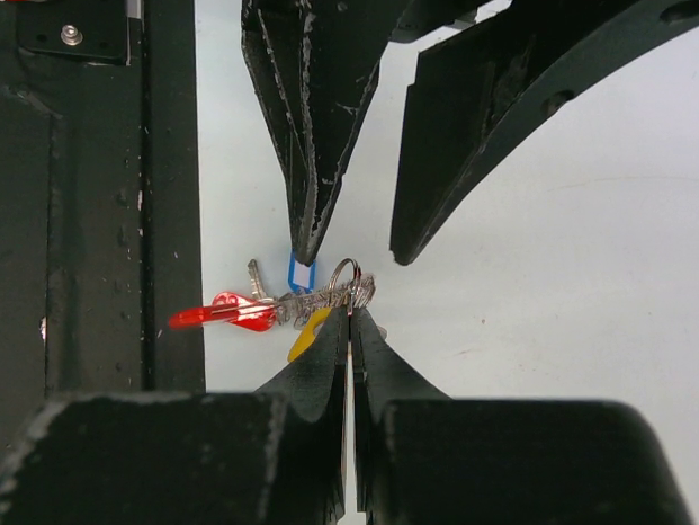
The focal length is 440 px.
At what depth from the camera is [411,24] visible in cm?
14.7

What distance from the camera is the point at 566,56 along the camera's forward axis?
0.101 m

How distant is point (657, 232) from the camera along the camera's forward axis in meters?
0.503

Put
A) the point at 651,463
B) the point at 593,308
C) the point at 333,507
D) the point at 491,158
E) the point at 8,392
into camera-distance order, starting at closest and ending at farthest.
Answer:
1. the point at 651,463
2. the point at 333,507
3. the point at 491,158
4. the point at 8,392
5. the point at 593,308

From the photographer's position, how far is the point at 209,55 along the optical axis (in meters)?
0.372

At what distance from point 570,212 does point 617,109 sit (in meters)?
0.159

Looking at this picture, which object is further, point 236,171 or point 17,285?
point 236,171

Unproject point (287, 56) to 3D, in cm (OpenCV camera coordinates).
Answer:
(-1.8, -6.0, 12.8)

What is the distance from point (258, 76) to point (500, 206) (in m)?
0.343

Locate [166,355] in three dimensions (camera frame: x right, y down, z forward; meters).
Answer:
(-0.137, 0.069, 0.328)

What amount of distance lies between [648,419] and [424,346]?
273 millimetres

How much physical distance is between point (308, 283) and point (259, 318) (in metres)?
0.049

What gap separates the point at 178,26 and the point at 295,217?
31.5cm

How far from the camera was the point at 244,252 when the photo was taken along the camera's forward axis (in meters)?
0.354

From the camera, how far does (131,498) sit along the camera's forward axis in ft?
0.098

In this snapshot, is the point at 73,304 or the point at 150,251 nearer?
the point at 73,304

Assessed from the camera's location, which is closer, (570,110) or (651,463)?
(651,463)

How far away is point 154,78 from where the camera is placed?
35.8 cm

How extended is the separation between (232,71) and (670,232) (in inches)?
20.19

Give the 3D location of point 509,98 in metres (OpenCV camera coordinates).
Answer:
(0.042, -0.043, 0.115)

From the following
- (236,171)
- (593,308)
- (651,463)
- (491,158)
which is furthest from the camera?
(593,308)

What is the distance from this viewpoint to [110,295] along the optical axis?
0.316 metres

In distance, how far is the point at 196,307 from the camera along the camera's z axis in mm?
339
